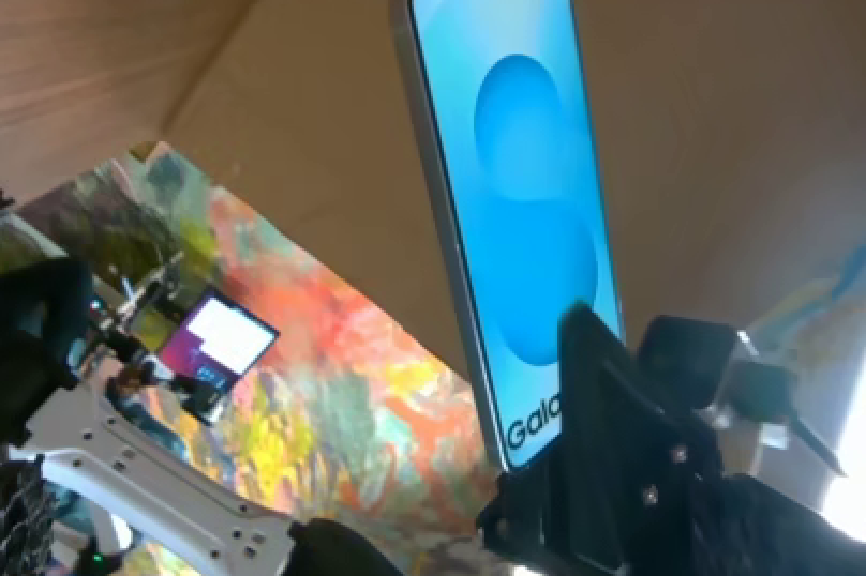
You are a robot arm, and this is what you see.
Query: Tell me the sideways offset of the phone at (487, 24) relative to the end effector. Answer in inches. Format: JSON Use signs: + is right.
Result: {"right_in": 1.1}
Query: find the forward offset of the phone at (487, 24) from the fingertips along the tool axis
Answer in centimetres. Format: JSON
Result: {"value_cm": 12.6}
